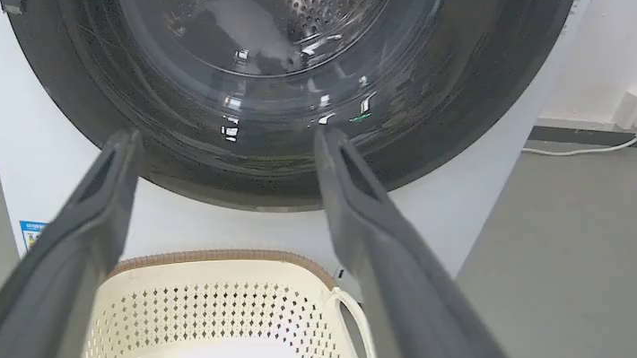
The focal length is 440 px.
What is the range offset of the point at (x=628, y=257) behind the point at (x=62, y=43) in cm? 57.9
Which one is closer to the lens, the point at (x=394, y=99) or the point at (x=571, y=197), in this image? point at (x=394, y=99)
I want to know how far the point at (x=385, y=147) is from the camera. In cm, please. 46.2
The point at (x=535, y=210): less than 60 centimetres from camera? No.
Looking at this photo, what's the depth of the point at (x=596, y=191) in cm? 110.4
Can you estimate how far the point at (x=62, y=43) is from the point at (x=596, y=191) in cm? 113.7
